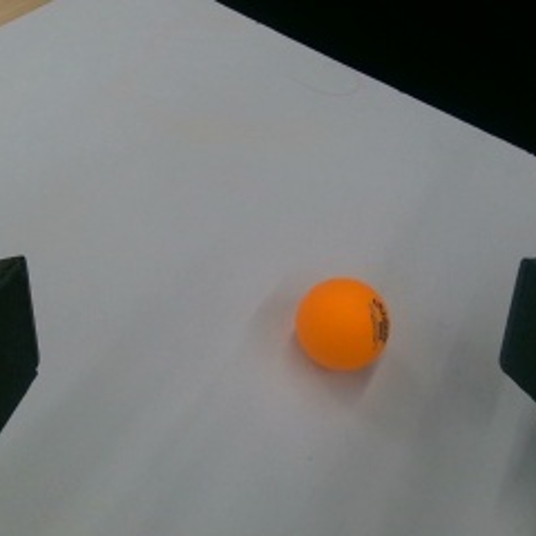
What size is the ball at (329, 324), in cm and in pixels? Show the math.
Real size ≈ 3.7 cm
Endpoints: (295, 324), (387, 324)
Apparent size = 387 - 295 = 92 px
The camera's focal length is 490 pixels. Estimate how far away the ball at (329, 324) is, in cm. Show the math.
Depth = focal length * real size / apparent size = 490 * 3.7 / 92 = 19.7 cm
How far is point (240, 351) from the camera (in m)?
0.219
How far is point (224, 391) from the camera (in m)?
0.208
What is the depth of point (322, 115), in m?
0.327
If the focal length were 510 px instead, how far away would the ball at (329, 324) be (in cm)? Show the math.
Depth = focal length * real size / apparent size = 510 * 3.7 / 92 = 20.5 cm
